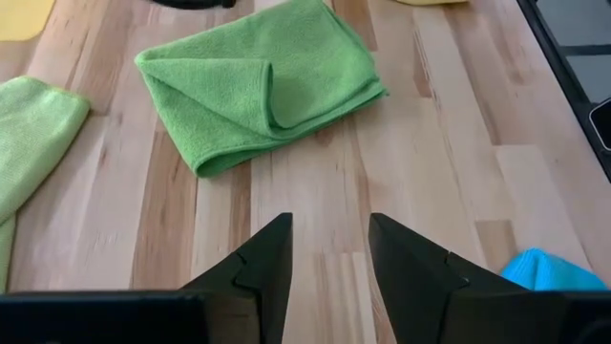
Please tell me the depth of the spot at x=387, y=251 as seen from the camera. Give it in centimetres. roughly 8.8cm
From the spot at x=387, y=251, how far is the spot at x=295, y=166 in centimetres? roughly 18.6cm
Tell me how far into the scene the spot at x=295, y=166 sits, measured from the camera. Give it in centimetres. roughly 26.9cm
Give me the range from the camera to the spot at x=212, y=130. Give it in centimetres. roughly 25.9cm
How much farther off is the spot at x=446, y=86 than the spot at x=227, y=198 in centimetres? roughly 5.7cm
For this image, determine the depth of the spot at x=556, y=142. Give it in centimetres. roughly 28.7cm
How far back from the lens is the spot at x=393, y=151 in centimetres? roughly 27.8cm
